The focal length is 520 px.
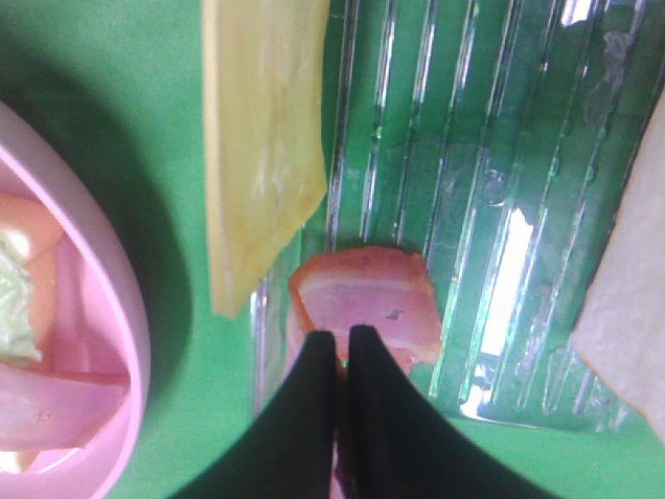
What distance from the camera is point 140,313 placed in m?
0.168

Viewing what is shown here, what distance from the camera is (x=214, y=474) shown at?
67mm

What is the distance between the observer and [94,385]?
191mm

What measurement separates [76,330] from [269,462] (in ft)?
0.489

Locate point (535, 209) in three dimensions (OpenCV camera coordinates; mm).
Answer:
(65, -13, 168)

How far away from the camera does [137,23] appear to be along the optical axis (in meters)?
0.152

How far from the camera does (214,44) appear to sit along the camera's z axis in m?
0.076

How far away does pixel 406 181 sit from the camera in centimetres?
16.7

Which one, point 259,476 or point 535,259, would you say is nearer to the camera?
point 259,476

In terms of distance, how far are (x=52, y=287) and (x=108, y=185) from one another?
0.126 feet

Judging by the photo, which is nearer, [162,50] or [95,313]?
[162,50]

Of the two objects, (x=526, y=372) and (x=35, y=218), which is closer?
(x=35, y=218)

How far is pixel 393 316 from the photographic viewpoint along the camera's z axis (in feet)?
0.602

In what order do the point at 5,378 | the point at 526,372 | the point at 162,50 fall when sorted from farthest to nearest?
1. the point at 526,372
2. the point at 5,378
3. the point at 162,50

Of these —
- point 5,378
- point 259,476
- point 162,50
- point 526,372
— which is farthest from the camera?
point 526,372

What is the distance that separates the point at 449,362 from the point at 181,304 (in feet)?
0.330

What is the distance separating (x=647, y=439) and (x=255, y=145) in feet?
0.641

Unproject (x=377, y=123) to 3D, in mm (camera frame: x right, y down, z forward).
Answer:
(14, -39, 160)

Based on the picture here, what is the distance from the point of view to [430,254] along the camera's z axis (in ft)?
0.580

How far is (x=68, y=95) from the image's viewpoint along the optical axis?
0.531ft

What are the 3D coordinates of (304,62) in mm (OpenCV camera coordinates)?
(-7, -46, 128)

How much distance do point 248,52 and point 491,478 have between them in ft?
0.239

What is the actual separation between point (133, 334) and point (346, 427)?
0.083m
